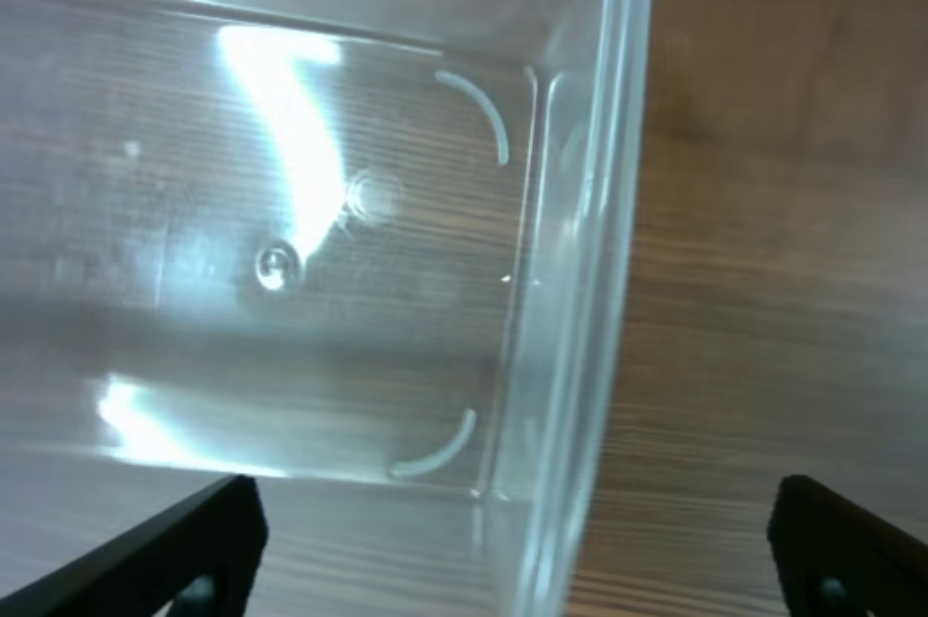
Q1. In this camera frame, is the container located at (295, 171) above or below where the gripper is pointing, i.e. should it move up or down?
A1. up

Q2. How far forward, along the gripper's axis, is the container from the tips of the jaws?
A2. 0.129 meters

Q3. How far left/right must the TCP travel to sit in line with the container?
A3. 0.079 meters to the left

